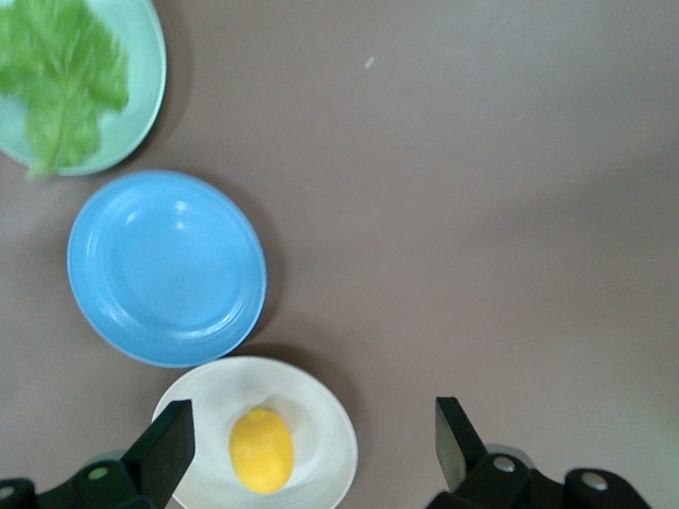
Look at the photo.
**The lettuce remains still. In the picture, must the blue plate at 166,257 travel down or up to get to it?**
up

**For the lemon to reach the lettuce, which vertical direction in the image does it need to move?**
up

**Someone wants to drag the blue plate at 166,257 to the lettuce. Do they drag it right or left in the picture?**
left

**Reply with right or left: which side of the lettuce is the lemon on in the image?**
right

